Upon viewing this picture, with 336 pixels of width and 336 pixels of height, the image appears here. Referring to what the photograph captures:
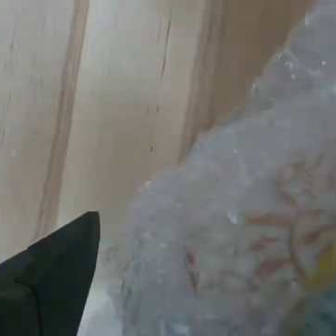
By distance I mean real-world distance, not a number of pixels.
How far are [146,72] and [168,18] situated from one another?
2.4 centimetres

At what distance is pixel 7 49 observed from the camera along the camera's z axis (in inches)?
4.67

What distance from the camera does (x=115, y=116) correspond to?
0.132 meters

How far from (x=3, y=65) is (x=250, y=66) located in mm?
104

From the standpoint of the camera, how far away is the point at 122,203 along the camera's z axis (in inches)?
5.11

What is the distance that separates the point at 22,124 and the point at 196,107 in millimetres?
75

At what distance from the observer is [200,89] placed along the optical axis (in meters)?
0.135

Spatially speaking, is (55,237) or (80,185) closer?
(55,237)

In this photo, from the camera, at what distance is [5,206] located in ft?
0.421

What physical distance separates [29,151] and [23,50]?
0.042 m

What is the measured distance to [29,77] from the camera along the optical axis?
0.122 metres

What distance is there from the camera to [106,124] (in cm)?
13.1

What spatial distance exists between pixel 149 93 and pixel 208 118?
2.8 cm

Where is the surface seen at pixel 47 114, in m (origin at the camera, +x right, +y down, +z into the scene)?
(-0.052, -0.023, 0.126)

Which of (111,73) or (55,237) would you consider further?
(111,73)

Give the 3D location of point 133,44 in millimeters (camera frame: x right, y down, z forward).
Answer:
(-15, -53, 129)

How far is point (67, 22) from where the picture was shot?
0.122 m

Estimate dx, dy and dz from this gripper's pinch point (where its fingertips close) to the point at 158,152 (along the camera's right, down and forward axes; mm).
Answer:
(-5, -26, 22)

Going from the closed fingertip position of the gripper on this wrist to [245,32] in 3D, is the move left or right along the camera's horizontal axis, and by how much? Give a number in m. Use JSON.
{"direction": "right", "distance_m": 0.033}

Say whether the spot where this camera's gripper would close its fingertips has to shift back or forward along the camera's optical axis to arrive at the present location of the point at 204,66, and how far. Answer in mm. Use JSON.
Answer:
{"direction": "forward", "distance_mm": 26}

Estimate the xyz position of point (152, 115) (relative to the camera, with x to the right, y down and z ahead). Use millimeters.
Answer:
(-7, -23, 134)

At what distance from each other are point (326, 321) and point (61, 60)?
125 mm

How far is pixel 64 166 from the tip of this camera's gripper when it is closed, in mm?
55

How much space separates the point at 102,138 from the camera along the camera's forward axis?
5.19 inches
